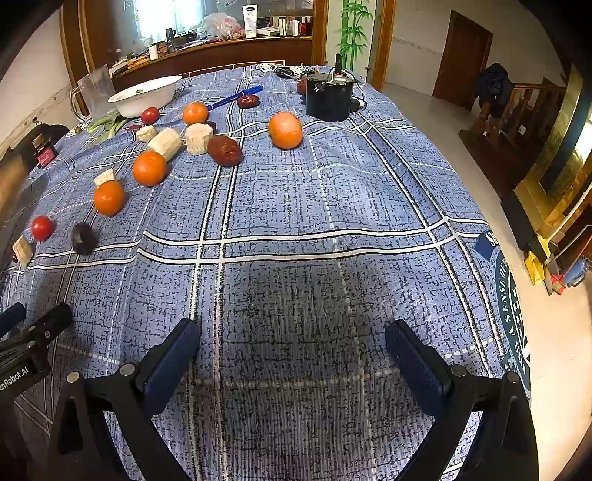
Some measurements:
> How far is the orange seen at [285, 130] from me, looking through this camera?
From the viewpoint of this photo, the orange seen at [285, 130] is 18.8cm away.
> Estimate the distance between the camera and the point at [336, 384].
The estimated depth of the point at [336, 384] from the camera is 9.2cm.
> What is the distance between the camera and the large date seen at [225, 151]?
The range from the camera to the large date seen at [225, 151] is 17.8cm.
> Can you tell how far the point at [142, 382] is from the camera?
The depth of the point at [142, 382] is 5.2cm.
> I'd like the distance from the camera to the black pot seen at [328, 96].
In this image, the depth of the black pot seen at [328, 96] is roughly 22.2cm.
